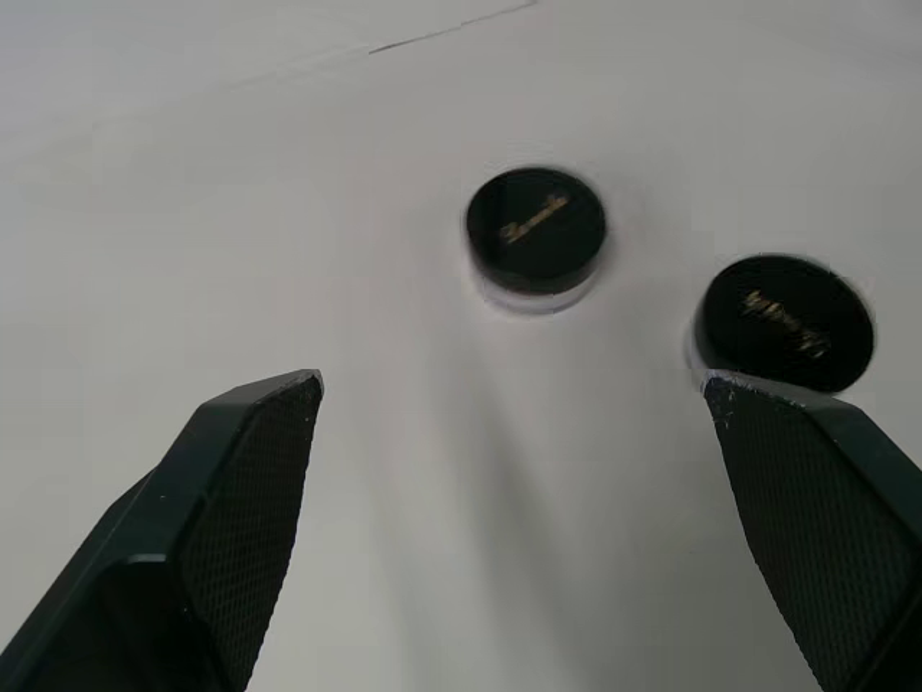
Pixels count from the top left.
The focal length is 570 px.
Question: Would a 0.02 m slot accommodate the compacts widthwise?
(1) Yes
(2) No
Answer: 2

